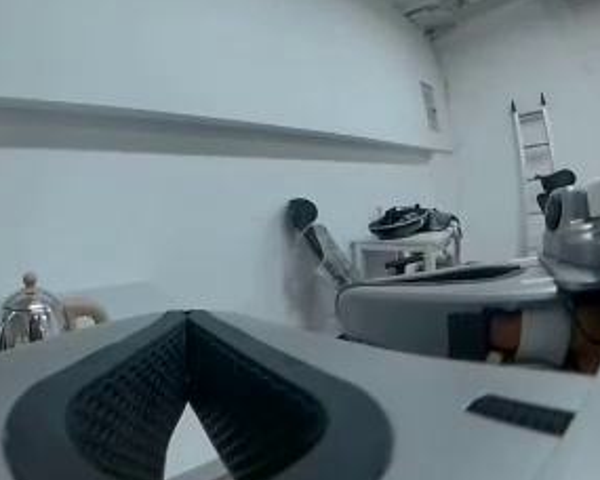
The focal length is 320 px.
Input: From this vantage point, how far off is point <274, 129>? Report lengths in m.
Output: It's roughly 1.723 metres from the lens.
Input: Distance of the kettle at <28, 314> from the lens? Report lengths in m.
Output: It's roughly 0.380 metres from the lens.
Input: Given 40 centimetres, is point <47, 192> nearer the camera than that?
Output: No.
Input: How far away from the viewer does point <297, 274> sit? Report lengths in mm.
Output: I'd say 2012 millimetres.
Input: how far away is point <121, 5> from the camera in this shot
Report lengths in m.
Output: The camera is 0.912 metres from point <121, 5>.
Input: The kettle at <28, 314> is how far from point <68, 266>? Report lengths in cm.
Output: I get 78.3 centimetres.
